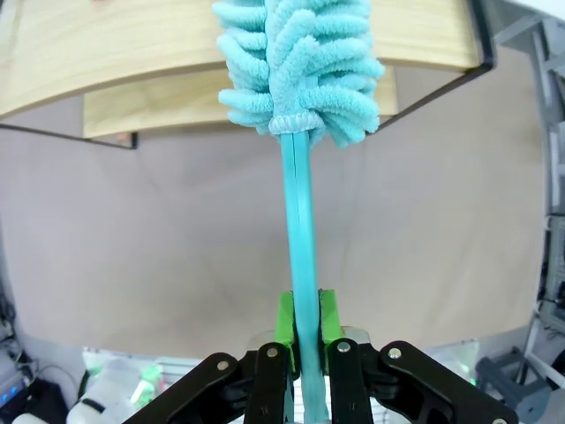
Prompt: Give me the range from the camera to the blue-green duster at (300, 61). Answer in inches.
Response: 4.3

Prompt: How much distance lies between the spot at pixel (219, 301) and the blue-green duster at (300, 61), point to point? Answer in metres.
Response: 0.492

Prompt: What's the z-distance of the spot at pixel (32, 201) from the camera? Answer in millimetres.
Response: 518

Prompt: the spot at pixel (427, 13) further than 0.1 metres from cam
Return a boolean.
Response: true

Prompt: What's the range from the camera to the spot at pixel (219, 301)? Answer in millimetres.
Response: 539

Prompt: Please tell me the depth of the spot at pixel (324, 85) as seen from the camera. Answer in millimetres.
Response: 120

